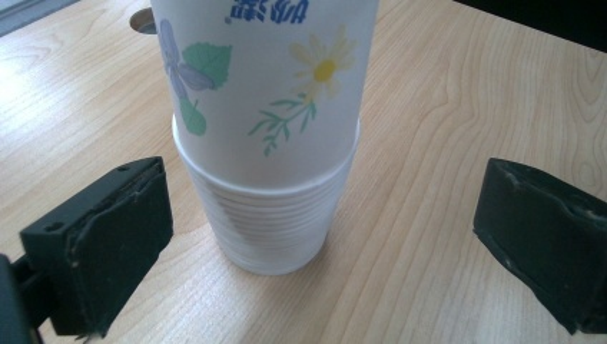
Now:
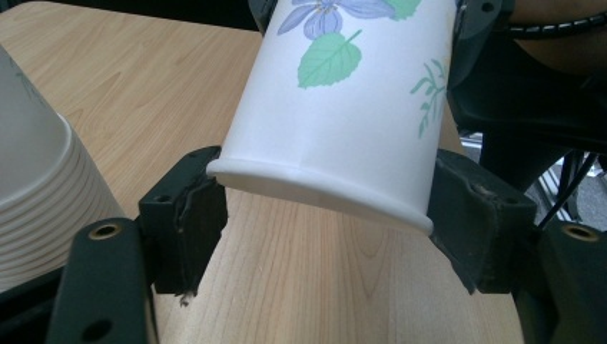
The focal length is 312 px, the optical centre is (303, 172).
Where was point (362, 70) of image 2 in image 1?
moved
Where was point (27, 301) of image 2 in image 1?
on the gripper
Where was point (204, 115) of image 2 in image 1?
[398, 92]
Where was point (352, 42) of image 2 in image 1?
moved
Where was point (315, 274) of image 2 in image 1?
[513, 328]
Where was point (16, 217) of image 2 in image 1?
[307, 199]
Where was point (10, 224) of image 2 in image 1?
[299, 204]
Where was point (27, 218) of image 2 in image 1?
[311, 201]
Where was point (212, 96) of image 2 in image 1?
[408, 72]
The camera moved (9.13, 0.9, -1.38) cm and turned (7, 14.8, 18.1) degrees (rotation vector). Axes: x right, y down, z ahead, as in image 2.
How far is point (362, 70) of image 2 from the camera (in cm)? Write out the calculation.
Match in image 1: it moved, so can't triangulate
Depth by eye ~ 7.0 cm
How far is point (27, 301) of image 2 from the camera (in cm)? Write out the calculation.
Match in image 1: it moves with the camera, so can't triangulate
Depth by eye ~ 6.3 cm
